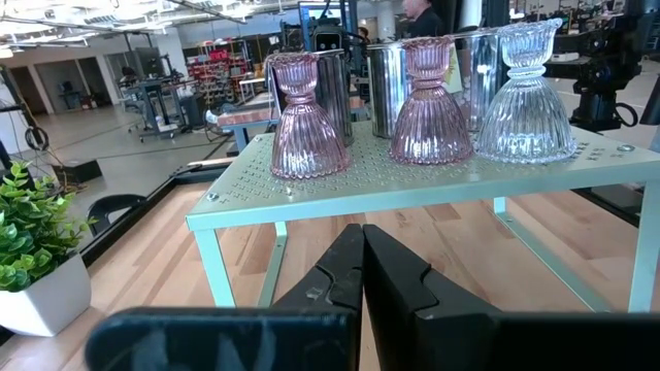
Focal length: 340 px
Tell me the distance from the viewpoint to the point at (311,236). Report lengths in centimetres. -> 47.6 cm or so.
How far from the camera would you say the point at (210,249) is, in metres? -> It's 0.244 m away.
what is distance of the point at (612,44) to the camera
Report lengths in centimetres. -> The depth is 63.9 cm.
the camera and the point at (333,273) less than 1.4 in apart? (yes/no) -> No.
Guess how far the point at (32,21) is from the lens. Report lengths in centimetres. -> 313.3 cm or so.
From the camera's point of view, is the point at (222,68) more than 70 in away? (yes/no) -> Yes.
